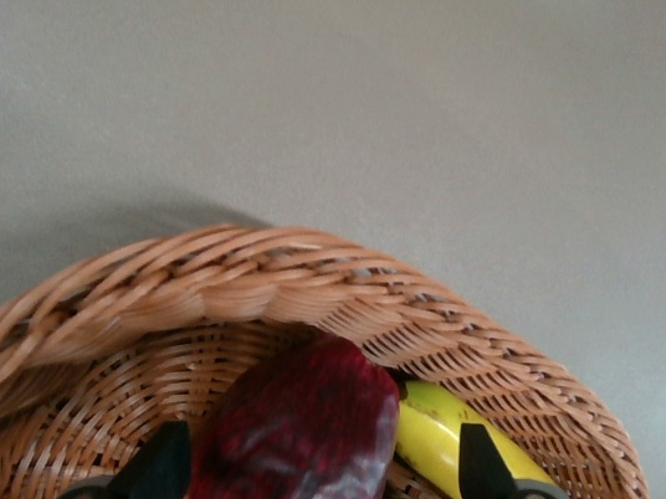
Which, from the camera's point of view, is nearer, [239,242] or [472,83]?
[239,242]

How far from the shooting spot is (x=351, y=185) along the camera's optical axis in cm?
22.4

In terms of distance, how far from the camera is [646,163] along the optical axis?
297mm

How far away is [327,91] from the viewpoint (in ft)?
0.71

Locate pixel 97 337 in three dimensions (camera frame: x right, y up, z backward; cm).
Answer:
(-7.2, -2.7, -14.8)

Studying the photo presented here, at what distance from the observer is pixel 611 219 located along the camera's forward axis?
29.0 cm

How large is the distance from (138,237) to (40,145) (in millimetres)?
46

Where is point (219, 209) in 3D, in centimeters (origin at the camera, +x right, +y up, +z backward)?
(-4.7, 1.7, -20.3)

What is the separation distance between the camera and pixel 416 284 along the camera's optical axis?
0.564 ft

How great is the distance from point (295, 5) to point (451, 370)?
0.17 m

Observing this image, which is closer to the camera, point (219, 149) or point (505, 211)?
point (219, 149)

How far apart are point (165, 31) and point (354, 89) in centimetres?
8.1

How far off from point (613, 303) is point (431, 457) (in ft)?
0.57

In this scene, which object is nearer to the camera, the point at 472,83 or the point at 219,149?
the point at 219,149

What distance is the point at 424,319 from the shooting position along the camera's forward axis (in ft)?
0.57

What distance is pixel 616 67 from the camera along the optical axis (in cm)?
28.0

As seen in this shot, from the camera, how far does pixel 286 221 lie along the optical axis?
0.703 feet
